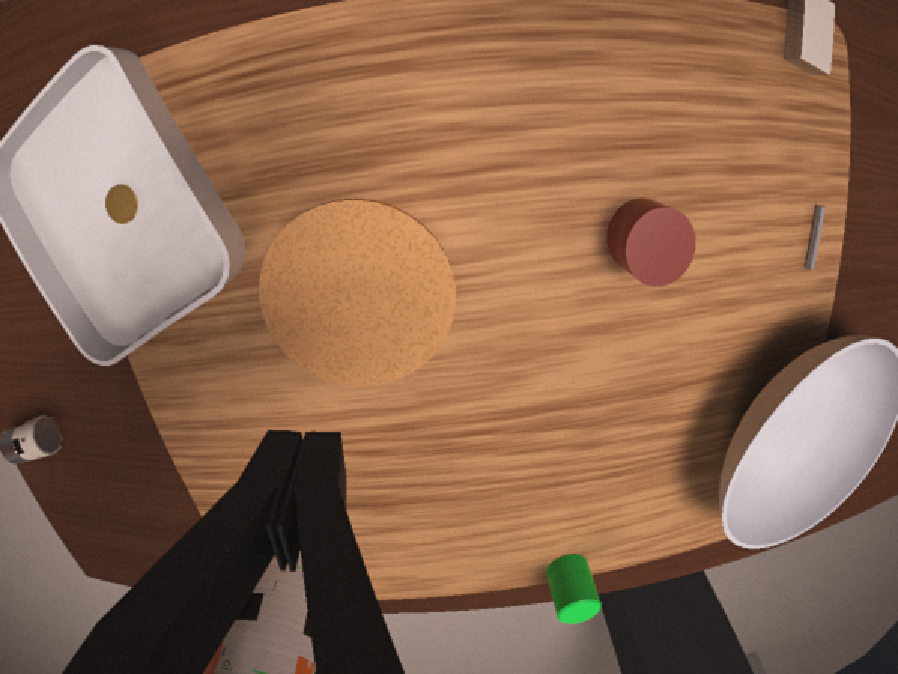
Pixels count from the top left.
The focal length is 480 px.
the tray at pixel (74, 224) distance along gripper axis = 0.109 m
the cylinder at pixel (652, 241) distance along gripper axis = 0.089 m
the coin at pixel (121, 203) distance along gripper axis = 0.107 m
